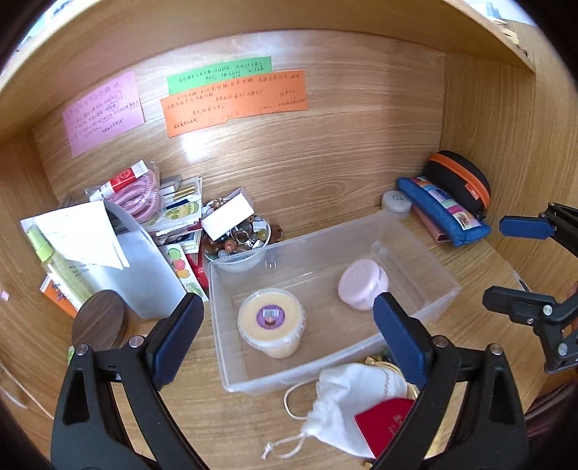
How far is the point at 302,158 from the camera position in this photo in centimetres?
34.6

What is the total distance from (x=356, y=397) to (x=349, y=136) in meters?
0.366

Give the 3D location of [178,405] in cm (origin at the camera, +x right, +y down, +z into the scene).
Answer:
(-13.1, 20.3, 18.0)

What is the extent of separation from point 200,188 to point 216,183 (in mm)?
45

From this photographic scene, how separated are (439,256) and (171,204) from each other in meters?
0.420

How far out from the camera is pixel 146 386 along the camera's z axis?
4.4cm

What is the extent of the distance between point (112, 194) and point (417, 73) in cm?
53.3

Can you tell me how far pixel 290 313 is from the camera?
0.686 ft

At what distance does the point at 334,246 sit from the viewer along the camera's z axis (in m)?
0.309

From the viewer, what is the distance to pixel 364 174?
39.4cm

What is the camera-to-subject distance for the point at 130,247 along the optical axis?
0.207 m

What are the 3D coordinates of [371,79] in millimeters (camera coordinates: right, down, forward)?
(136, -255, 283)

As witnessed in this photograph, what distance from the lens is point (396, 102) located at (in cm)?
31.6

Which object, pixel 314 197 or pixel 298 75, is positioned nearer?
pixel 298 75

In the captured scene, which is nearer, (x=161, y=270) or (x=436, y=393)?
(x=436, y=393)

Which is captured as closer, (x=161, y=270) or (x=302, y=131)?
(x=161, y=270)

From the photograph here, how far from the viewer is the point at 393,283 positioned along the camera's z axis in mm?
290
